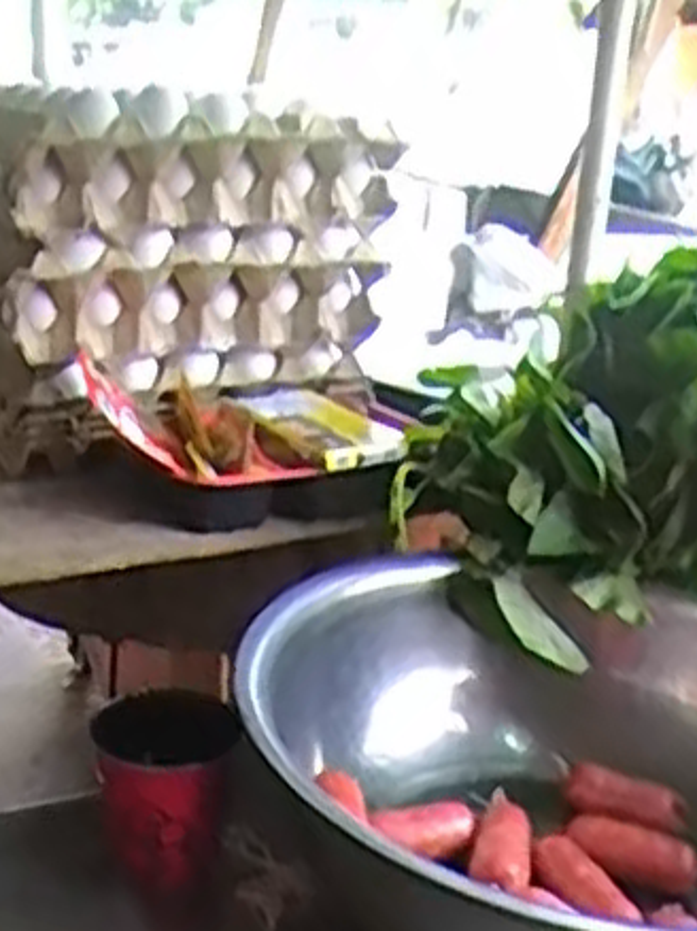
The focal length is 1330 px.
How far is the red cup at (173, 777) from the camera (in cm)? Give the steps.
Edge pixels: (164, 689), (164, 890)
Actual size ≈ 11.1 cm
Size in pixels = 890 − 689 = 201 px
Distance from the camera = focal length × actual size ÷ size in pixels = 1330 × 11.1 ÷ 201 = 73.4 cm
